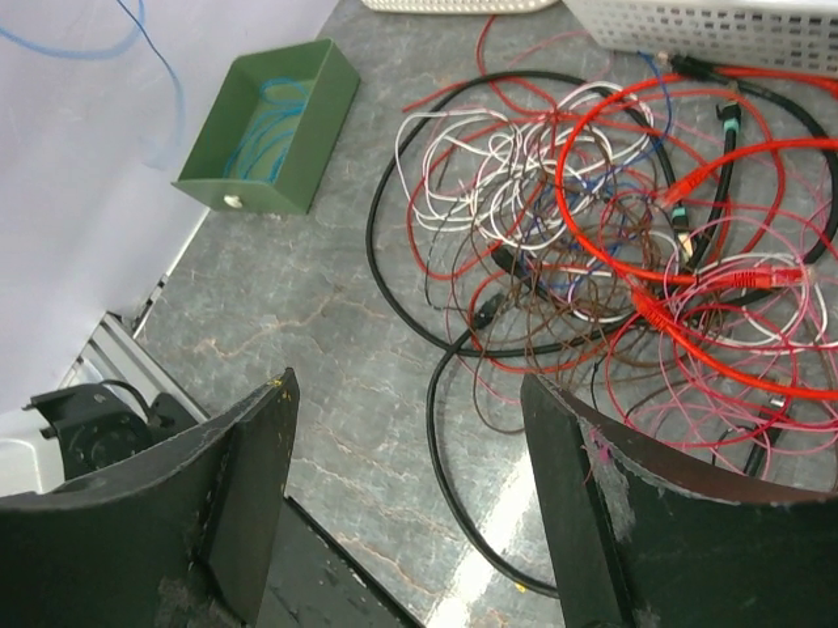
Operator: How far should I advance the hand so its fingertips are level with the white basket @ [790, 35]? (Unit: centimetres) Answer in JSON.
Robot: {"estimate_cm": 26.2}
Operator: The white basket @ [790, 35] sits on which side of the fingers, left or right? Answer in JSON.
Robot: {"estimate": "right"}
